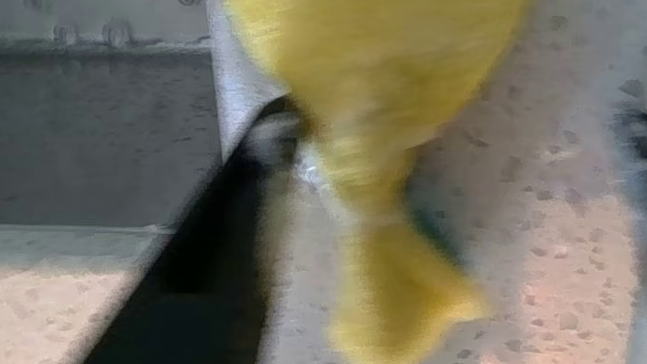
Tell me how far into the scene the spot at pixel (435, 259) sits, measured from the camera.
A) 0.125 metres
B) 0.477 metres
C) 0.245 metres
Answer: A
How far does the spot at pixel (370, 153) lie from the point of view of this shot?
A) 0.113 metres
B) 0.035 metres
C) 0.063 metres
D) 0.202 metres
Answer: A
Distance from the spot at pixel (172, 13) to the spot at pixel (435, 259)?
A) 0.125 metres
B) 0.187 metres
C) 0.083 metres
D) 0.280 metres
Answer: D
